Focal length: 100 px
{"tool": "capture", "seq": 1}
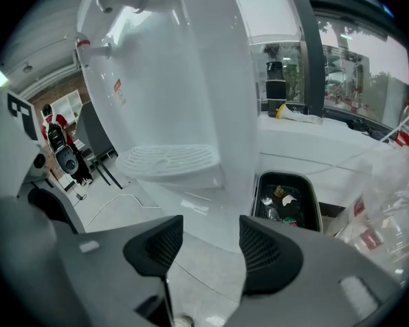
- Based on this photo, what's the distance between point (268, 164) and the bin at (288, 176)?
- The distance is about 0.096 m.
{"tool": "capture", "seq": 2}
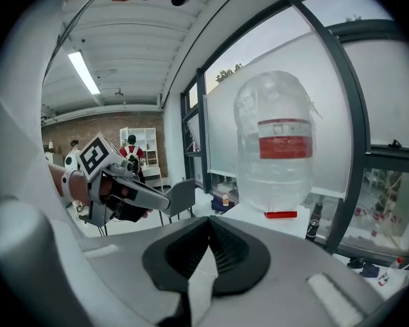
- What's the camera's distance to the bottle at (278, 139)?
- The depth is 0.210 m.
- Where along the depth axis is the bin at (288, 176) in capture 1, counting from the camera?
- That's 0.331 m.
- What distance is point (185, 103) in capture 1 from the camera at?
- Looks like 0.094 m.
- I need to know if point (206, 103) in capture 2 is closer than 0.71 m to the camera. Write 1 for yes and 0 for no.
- 0
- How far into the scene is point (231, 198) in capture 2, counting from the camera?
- It's roughly 1.332 m from the lens.
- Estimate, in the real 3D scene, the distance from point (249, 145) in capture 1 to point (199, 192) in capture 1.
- Roughly 0.083 m.
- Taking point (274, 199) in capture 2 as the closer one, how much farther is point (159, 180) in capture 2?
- by 2.911 m
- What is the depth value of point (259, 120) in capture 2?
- Looks like 0.235 m.
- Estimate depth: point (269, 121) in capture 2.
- About 0.215 m from the camera.
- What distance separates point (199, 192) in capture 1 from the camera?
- 0.121 m or so.
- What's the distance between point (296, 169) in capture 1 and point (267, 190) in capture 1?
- My estimate is 0.137 m.
